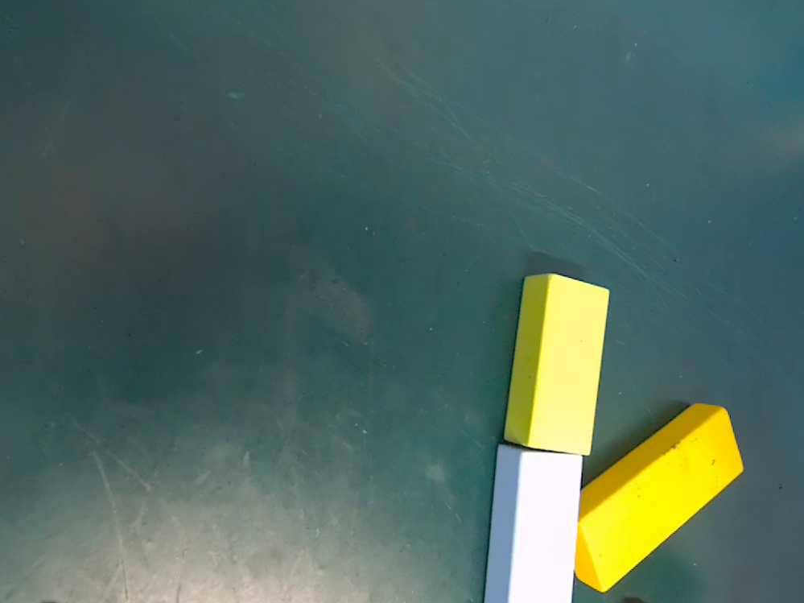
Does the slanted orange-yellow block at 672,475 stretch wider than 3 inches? No.
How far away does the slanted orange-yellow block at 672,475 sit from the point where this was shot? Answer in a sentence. The slanted orange-yellow block at 672,475 is at a depth of 8.6 inches.
